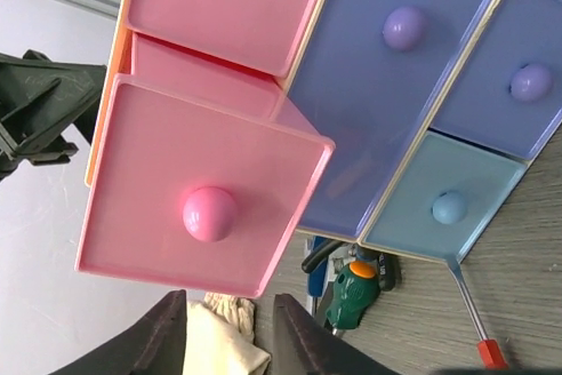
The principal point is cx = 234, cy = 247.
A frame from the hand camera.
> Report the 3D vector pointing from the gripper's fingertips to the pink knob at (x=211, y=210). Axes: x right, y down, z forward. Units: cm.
(-0.6, -3.0, 0.3)
